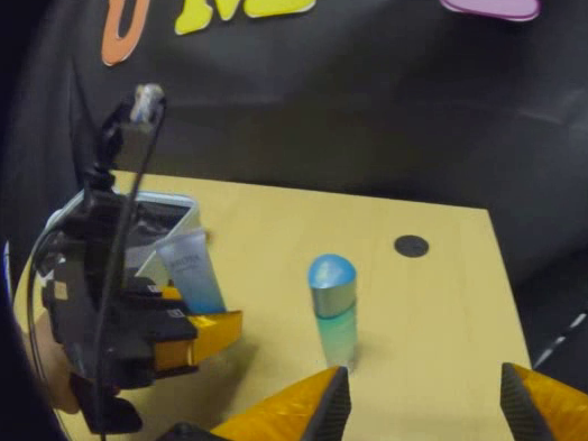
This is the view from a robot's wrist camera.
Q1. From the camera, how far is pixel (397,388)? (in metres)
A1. 0.31m from the camera.

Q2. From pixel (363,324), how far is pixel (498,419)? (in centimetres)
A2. I get 20cm.

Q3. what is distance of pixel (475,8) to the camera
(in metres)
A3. The depth is 0.38m.

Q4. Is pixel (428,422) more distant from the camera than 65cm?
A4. No

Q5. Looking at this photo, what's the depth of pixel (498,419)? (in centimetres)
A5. Depth: 25cm.

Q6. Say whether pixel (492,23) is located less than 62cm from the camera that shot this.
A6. Yes

